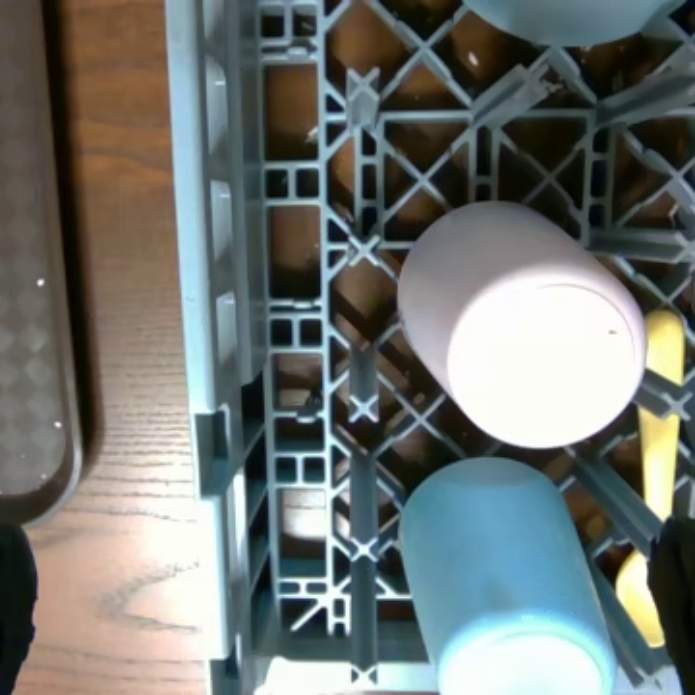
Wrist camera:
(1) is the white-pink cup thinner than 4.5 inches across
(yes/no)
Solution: Yes
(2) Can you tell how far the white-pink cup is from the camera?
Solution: About 6.8 inches
